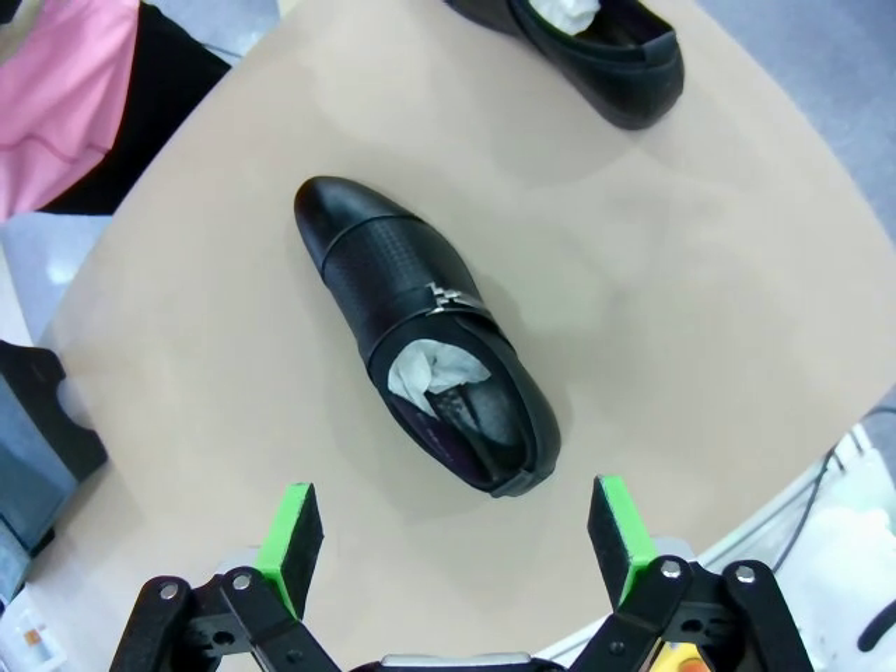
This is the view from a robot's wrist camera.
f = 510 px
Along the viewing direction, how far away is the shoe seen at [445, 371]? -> approx. 30.1 centimeters
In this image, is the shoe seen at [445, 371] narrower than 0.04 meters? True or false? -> false
